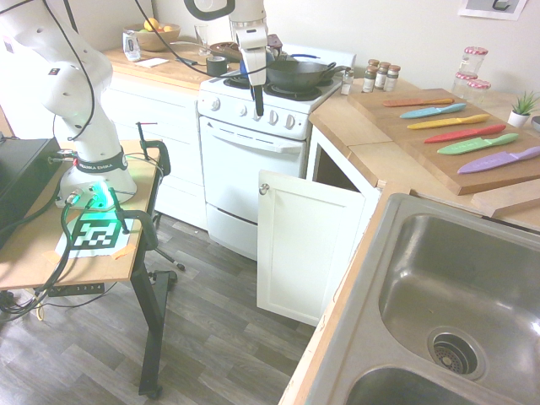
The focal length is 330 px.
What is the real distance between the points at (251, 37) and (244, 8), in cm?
6.5
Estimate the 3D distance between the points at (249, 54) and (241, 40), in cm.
3.3
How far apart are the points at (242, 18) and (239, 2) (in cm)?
3.0
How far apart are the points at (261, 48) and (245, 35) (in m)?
0.045
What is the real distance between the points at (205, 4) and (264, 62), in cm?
16.6
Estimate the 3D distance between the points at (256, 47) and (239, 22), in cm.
7.2
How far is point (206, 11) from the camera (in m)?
0.708
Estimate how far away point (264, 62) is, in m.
0.752
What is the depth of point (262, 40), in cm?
73.1
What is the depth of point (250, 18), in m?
0.739
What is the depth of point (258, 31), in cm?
74.3
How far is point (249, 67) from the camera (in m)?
0.752
